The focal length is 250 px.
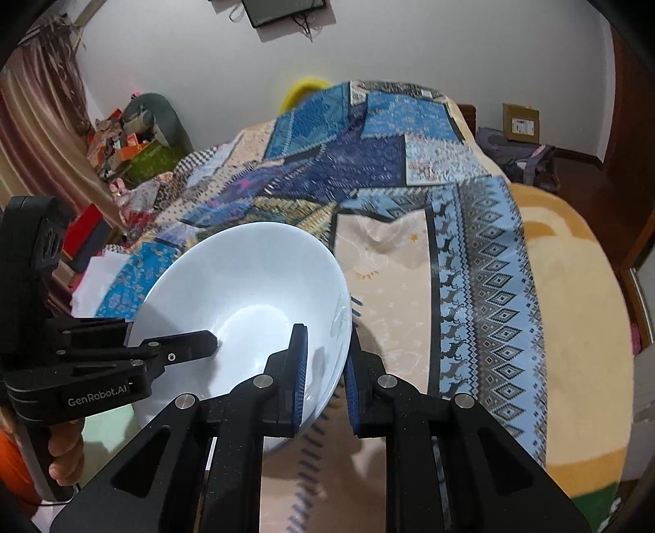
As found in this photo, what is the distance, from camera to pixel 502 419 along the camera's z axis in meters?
0.108

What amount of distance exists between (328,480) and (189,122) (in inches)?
74.92

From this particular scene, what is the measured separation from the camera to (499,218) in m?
0.169

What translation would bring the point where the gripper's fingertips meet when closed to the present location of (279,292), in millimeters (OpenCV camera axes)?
(-28, -23, 39)

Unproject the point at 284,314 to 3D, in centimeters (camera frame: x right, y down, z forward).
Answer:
(-2.3, 2.7, 16.4)

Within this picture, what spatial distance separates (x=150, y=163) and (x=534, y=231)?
1.766 metres

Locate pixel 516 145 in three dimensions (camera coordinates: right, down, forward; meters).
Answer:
(0.965, -0.626, 0.848)

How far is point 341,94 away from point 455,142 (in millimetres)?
321

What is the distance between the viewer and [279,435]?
6.5cm

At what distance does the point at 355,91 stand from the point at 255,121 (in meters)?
1.081

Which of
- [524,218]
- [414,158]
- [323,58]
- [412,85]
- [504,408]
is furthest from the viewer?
[323,58]

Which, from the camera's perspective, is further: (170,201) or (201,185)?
(170,201)

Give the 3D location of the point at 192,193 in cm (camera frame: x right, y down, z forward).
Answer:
(-31.6, -19.5, 55.1)

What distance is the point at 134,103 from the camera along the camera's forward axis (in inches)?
42.84

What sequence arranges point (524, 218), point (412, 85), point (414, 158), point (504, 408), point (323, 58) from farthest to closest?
point (323, 58) → point (412, 85) → point (414, 158) → point (524, 218) → point (504, 408)

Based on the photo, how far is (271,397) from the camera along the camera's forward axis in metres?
0.074

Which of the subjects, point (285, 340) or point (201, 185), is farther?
point (201, 185)

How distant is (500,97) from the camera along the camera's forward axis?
2.953ft

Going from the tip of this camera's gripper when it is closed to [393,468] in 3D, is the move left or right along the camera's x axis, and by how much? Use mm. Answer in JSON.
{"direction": "right", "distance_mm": 17}

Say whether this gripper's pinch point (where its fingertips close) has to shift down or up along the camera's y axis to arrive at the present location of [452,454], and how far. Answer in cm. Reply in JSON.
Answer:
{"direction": "down", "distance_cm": 1.7}

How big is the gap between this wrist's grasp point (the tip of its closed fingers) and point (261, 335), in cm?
5.1

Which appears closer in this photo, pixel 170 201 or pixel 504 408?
pixel 504 408

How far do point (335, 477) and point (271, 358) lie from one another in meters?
0.104

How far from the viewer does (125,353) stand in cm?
10.2

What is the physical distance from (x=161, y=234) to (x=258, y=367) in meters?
0.356

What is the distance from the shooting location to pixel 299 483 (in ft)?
0.411

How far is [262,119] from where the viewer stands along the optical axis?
4.352 feet
